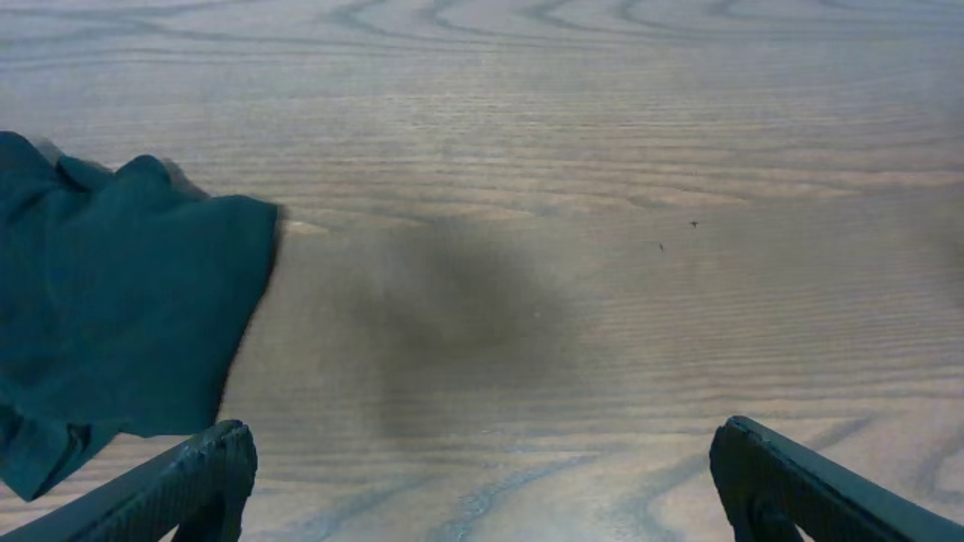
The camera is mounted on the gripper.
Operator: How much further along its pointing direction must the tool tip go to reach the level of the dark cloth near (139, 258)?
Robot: Approx. 20.3cm
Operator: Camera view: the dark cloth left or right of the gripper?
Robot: Left
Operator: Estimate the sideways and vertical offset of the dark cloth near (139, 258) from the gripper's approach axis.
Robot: Left 21.5cm, then down 5.3cm
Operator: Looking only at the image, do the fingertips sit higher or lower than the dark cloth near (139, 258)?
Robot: Lower
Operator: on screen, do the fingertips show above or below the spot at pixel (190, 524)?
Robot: Above
